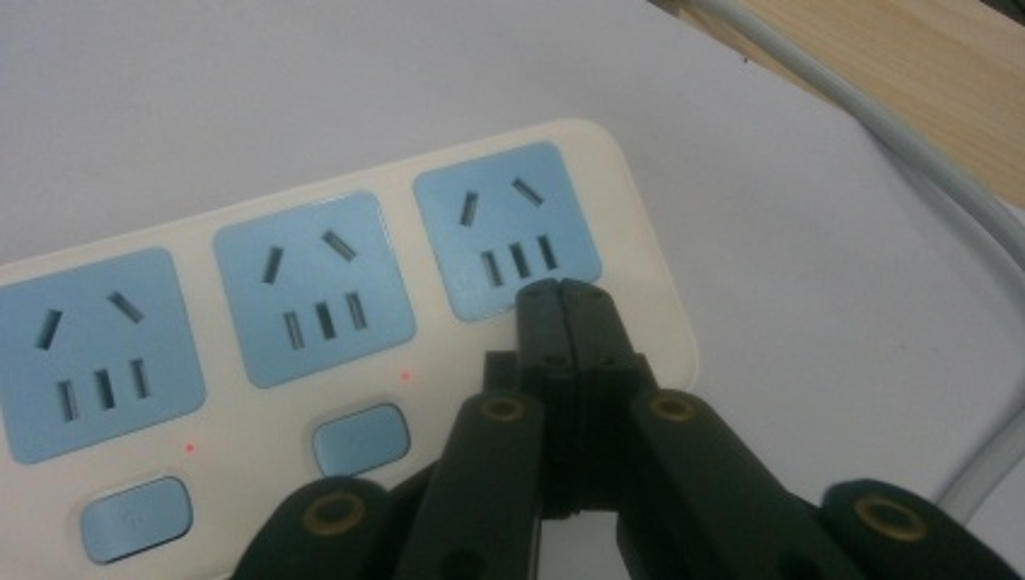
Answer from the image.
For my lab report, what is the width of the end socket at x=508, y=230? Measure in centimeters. 3.4cm
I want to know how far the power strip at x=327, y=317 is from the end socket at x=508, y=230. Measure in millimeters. 41mm
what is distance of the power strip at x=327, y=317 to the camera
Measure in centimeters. 10.5cm
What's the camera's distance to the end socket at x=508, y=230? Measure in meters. 0.113m
